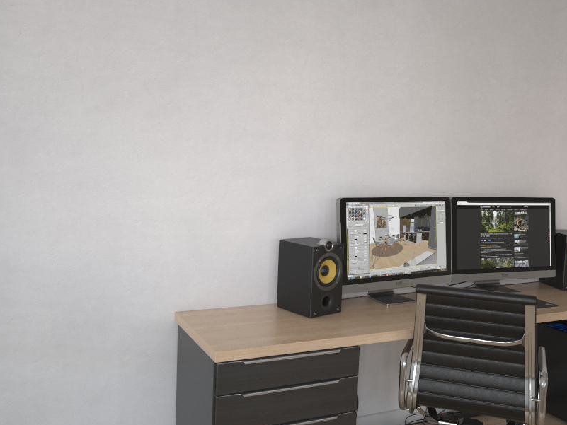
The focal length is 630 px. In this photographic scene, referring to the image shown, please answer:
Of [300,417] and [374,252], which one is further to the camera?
[374,252]

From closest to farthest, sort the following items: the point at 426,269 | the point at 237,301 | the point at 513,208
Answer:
the point at 237,301 → the point at 426,269 → the point at 513,208

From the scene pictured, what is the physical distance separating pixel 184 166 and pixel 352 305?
1.06 meters

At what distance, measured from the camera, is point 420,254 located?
128 inches

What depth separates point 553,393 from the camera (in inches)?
142

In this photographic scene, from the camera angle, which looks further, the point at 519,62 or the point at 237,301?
the point at 519,62

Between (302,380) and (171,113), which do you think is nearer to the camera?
(302,380)

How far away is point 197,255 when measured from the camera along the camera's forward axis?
290 cm

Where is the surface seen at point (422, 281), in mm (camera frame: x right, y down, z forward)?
(727, 357, 3249)

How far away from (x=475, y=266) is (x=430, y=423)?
0.98 metres

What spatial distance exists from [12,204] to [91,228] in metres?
0.32

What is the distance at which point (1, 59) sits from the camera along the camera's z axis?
2.49 meters

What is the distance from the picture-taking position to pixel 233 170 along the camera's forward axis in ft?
9.61

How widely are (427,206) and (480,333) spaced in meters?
0.92

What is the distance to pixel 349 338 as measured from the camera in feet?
8.48

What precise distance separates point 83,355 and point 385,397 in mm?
1619

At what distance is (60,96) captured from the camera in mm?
2592

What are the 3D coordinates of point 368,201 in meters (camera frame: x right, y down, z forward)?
(0.42, -0.06, 3.08)

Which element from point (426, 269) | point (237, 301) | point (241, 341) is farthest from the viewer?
point (426, 269)

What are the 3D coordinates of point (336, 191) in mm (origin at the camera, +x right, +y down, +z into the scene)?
(269, -104, 3165)

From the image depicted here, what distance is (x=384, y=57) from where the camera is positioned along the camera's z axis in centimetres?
319

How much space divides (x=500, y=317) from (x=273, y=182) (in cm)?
121

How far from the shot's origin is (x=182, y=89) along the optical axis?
2.79 m
